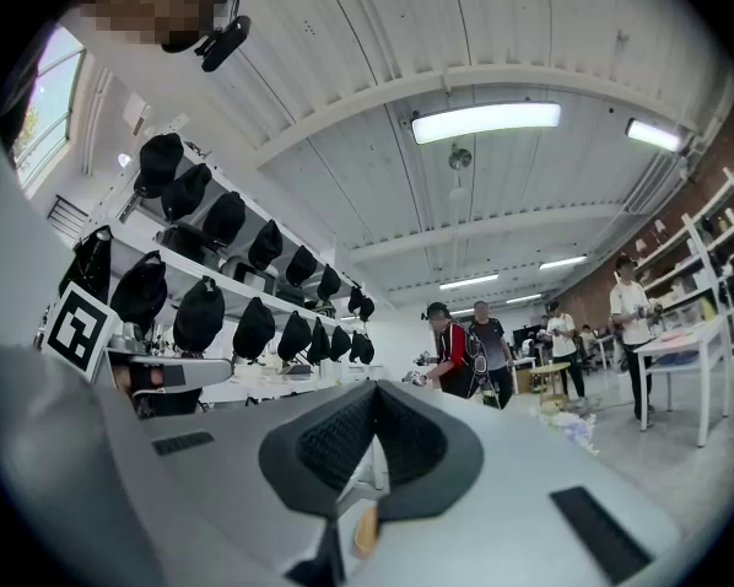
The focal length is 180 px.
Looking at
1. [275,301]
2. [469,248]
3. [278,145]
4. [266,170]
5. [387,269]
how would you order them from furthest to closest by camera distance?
[387,269] > [469,248] > [266,170] > [278,145] > [275,301]

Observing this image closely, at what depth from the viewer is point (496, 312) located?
15.140ft

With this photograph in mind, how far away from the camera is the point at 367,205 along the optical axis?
2110mm

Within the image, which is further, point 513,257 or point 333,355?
point 513,257

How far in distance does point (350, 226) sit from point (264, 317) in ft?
6.74

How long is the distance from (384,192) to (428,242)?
99.3cm

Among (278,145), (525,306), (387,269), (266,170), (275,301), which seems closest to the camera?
(275,301)

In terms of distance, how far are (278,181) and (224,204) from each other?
4.751ft

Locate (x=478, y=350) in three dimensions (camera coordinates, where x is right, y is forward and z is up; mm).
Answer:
(981, 1455, -512)

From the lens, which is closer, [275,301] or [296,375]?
[275,301]

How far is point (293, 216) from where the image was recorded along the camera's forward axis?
6.441 feet

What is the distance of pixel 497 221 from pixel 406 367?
4.29m

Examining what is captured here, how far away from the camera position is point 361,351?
1.50 metres

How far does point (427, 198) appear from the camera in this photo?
198.9 centimetres

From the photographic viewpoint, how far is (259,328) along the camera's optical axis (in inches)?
25.36

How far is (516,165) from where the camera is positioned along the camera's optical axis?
54.69 inches

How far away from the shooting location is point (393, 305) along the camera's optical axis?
518.4 centimetres

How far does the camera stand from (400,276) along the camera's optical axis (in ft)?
12.96

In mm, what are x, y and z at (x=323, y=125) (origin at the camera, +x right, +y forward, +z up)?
(-330, 1054, 1206)

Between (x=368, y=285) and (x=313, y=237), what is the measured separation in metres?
1.76

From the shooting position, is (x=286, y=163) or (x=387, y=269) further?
(x=387, y=269)

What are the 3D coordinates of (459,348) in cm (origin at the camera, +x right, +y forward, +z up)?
(77.3, 142.0, -46.2)

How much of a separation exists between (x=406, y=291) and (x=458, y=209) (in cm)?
266.2
